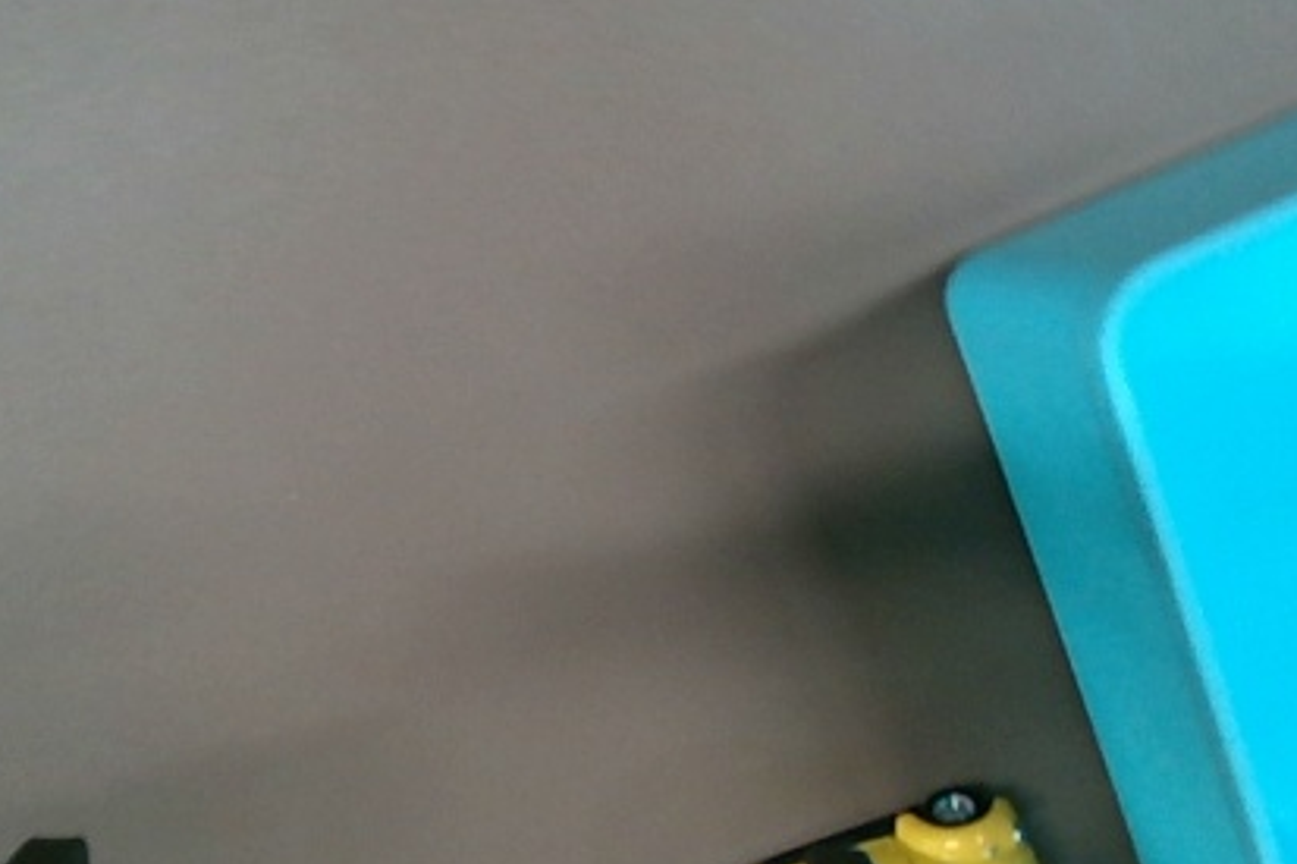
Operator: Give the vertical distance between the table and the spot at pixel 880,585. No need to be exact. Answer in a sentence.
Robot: It's 0 centimetres up.
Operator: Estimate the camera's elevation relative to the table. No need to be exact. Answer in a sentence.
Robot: The camera is at 29 centimetres.
